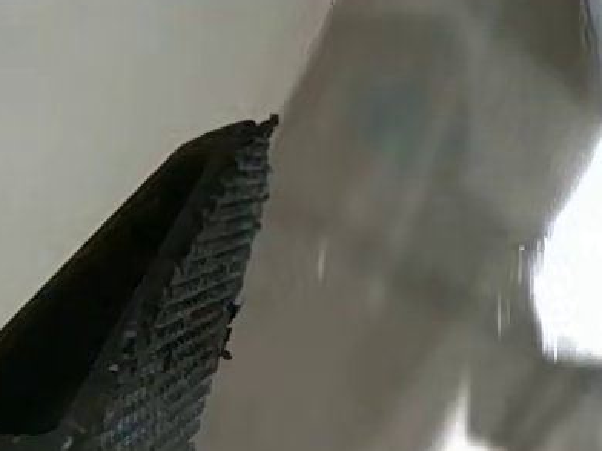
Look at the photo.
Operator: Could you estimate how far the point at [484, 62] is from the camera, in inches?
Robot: about 12 in
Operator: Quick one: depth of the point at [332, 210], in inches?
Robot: about 12 in
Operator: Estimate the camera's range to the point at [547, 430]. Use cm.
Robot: about 28 cm
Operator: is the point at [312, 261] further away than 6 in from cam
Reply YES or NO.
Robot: YES
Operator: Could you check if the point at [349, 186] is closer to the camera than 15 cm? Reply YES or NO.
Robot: NO
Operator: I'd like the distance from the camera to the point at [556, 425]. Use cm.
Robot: about 28 cm
